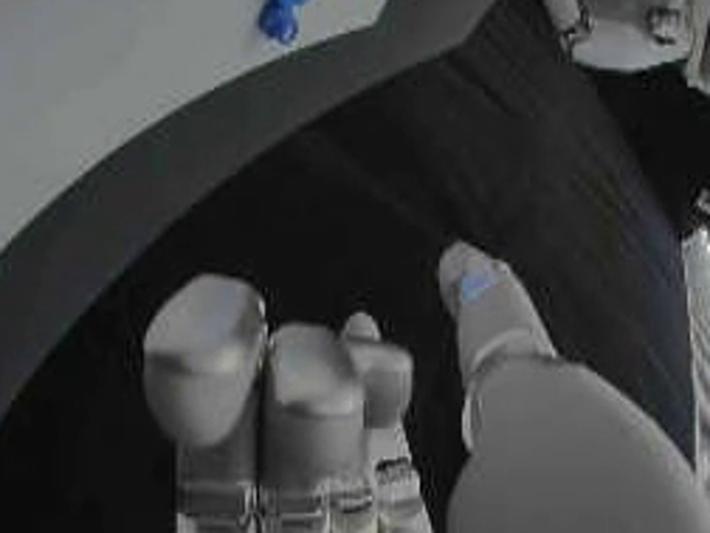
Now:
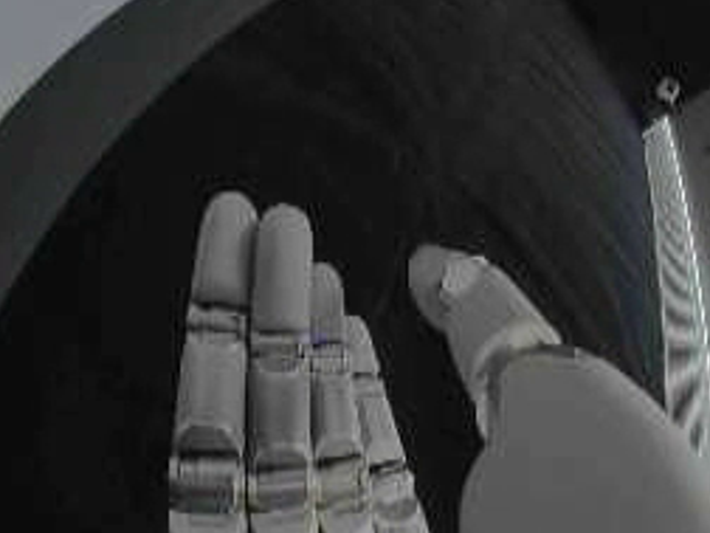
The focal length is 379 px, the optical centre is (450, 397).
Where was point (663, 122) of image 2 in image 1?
[702, 235]
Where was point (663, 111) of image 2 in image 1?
[702, 223]
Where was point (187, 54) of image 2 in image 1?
[273, 131]
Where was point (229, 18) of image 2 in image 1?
[312, 104]
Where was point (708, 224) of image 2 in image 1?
out of view
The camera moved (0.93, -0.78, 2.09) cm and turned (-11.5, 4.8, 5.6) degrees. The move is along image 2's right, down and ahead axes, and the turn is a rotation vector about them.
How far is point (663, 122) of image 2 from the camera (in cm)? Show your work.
Same point in image 1: (702, 235)
Lens distortion: too large to triangulate
Depth ~ 260.2 cm
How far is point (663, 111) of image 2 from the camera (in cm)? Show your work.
Same point in image 1: (702, 223)
Lens distortion: too large to triangulate
Depth ~ 258.6 cm
